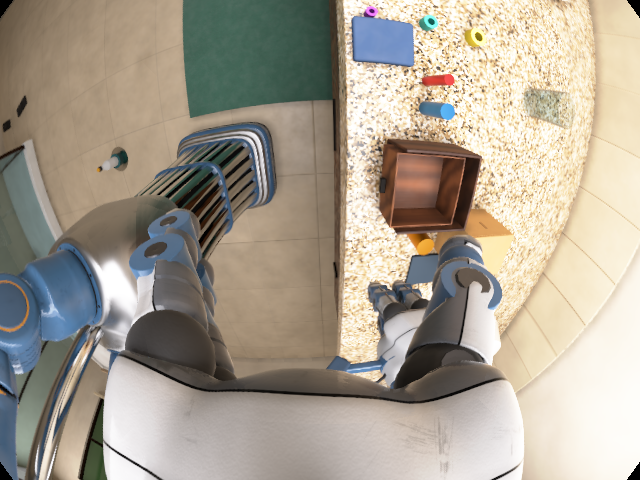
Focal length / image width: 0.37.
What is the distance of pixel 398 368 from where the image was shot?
0.183 metres

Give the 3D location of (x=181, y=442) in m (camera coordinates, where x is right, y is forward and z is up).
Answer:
(-0.021, 0.022, -0.031)

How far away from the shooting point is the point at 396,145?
0.328 m

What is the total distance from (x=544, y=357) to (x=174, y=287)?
112.8 centimetres

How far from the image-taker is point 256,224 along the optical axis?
1493 mm

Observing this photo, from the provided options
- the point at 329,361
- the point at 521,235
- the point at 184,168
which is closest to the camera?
the point at 521,235

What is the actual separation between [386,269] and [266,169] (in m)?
0.849

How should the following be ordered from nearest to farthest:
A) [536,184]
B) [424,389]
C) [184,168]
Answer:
[424,389] → [536,184] → [184,168]

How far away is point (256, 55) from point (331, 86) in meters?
0.431

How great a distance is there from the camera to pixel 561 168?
15.14 inches

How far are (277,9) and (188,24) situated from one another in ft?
1.631

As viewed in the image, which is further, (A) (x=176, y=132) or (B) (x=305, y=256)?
(B) (x=305, y=256)

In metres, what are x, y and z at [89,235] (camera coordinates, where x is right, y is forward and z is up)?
(-0.394, 0.263, 0.008)

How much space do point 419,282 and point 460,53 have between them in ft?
1.702

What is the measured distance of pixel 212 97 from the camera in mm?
1011

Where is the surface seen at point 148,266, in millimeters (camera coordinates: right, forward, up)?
(-55, 61, -8)

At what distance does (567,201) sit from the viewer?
1.454ft

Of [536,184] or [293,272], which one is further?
[293,272]

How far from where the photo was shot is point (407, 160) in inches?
14.69

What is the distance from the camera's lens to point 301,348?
92.24 inches

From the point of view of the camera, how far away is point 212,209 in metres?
0.712

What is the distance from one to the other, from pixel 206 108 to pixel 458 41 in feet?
4.015

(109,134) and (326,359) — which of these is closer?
(109,134)
